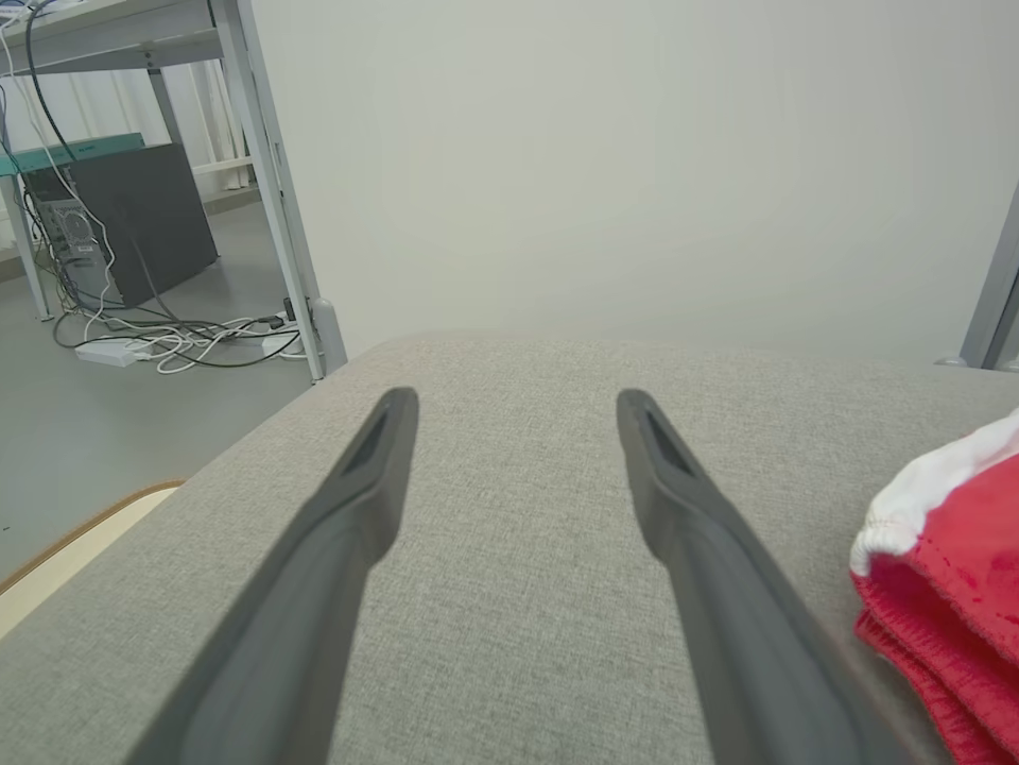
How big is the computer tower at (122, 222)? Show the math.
Actual size ~ 45.7 cm
Opposite edges: (101, 157), (147, 298)
Apparent size = sqrt((147 - 101)**2 + (298 - 157)**2) = 148 px
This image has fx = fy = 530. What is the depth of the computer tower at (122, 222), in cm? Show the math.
Depth = focal length * actual size / apparent size = 530 * 45.7 / 148 = 163.7 cm
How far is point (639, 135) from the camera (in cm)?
65.3
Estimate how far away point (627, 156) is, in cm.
67.1
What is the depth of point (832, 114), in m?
0.578
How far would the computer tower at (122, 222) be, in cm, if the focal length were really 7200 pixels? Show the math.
Depth = focal length * actual size / apparent size = 7200 * 45.7 / 148 = 2223.2 cm
